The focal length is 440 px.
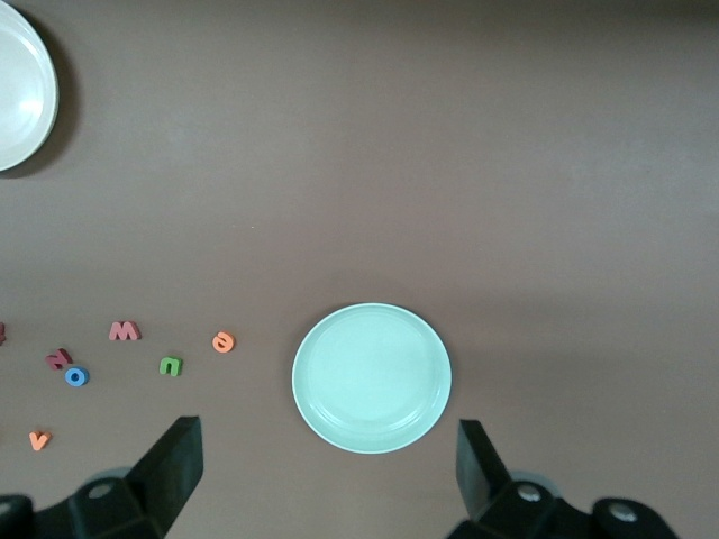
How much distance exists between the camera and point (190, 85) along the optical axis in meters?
0.514

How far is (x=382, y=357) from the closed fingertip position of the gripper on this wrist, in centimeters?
39.8

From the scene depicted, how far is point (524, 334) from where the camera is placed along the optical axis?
0.558 metres

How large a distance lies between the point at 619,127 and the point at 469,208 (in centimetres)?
20.4

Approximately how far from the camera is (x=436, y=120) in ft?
1.704

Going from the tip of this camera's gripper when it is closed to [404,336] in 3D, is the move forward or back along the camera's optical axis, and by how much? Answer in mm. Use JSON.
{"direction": "forward", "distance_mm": 386}

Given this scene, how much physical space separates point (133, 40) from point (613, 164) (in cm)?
59.4

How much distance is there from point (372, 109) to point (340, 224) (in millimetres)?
142

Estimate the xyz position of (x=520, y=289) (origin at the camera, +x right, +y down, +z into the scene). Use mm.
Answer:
(201, 23, 549)

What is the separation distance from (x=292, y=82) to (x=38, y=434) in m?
0.568

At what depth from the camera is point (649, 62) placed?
0.510 m

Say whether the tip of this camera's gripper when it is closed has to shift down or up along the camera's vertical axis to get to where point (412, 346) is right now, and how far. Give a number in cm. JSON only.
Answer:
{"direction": "down", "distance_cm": 3.6}

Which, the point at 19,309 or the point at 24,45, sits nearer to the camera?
the point at 24,45

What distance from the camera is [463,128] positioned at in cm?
52.1

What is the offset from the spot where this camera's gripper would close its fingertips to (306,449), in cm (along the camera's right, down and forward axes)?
(-6.5, 18.1, 41.9)

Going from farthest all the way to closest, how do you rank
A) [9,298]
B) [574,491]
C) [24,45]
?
[574,491], [9,298], [24,45]

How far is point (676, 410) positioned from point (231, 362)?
0.592m

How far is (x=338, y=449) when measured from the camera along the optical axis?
0.583 m

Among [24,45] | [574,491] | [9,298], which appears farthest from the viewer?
[574,491]

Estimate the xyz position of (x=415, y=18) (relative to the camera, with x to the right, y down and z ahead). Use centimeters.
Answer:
(6.2, -29.5, 50.3)

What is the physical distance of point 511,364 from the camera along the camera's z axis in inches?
22.20

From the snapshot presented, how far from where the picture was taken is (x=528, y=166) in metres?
0.527

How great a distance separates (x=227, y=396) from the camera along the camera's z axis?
57.2 cm

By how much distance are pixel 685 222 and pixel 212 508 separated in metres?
0.726

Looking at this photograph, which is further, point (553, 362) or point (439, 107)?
point (553, 362)

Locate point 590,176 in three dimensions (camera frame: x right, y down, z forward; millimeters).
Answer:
(279, -116, 529)

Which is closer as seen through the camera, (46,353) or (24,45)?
(24,45)
